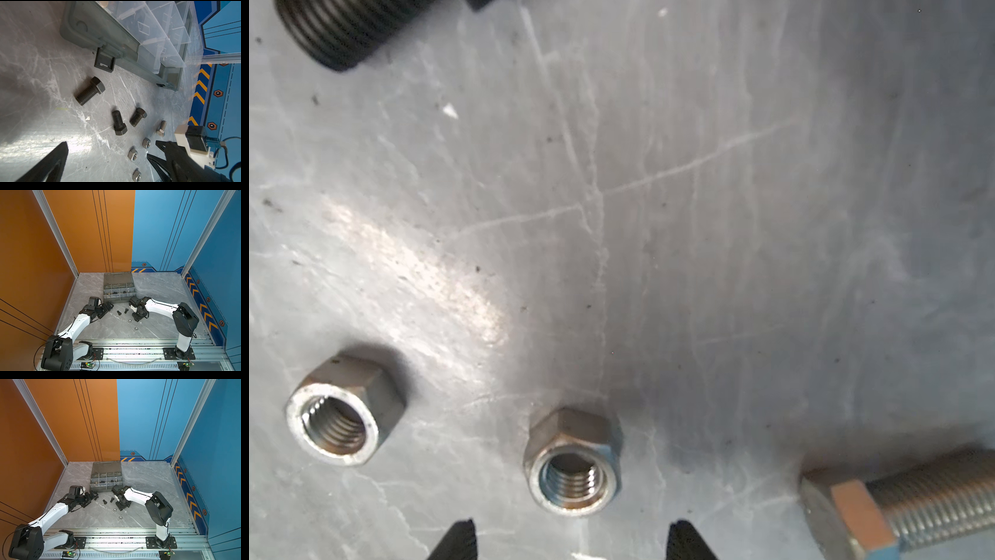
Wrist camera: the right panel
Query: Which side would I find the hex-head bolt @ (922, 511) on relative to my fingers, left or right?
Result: right
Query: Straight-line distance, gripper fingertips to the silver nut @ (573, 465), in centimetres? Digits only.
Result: 1.8
